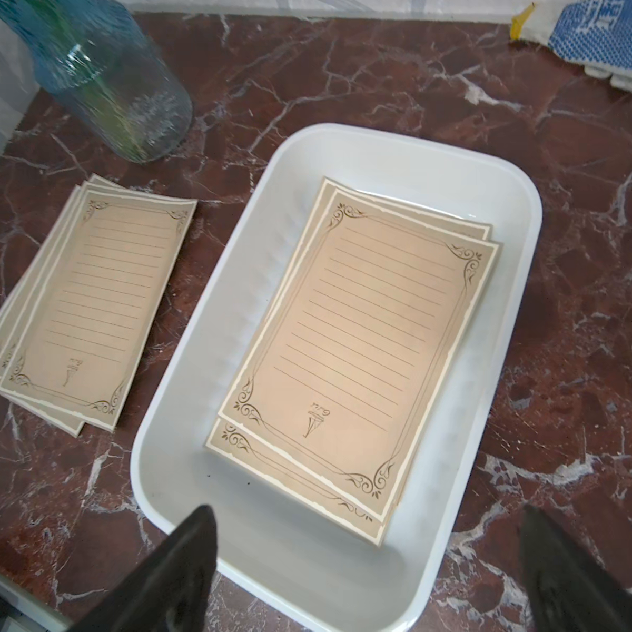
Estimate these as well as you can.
(1) How far is the stationery paper at (x=336, y=385) from the end effector fingertips? No need to be exact. Use a full sentence.
Solution: The distance separating the stationery paper at (x=336, y=385) from the fingertips is 24 cm.
